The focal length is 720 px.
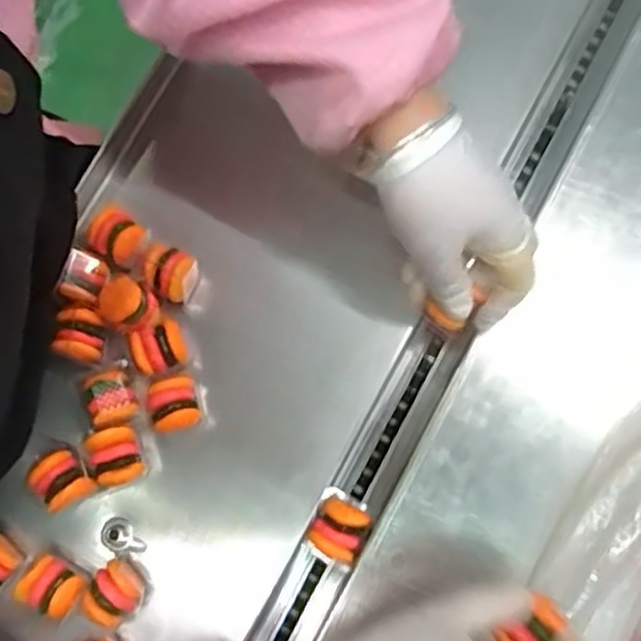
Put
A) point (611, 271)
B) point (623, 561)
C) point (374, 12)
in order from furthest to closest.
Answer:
point (611, 271), point (623, 561), point (374, 12)

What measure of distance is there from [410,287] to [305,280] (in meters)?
0.068

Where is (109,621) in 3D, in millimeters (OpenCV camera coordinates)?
(-118, 168, 391)

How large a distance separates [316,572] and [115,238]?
0.815 ft

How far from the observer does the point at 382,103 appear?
1.151ft

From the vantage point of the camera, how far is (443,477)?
42.7 cm

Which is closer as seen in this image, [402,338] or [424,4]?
[424,4]

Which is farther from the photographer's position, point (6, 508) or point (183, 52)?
point (6, 508)

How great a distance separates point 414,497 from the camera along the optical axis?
0.427m

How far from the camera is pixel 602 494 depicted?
397mm

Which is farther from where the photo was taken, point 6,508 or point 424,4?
point 6,508

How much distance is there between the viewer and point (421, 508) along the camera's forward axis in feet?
1.390

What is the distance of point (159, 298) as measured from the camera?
17.62 inches

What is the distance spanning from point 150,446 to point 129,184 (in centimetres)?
17.3

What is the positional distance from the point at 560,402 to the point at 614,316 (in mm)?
64

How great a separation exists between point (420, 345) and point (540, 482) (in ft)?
0.376

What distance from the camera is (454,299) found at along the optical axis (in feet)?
1.382

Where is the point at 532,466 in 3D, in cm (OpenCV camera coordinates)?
(12.7, 8.8, 43.2)

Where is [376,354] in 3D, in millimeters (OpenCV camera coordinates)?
(35, 22, 456)

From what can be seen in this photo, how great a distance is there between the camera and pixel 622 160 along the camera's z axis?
0.478m

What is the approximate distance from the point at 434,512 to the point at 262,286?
182 mm

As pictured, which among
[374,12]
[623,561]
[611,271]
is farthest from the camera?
[611,271]

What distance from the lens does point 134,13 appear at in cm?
38.2
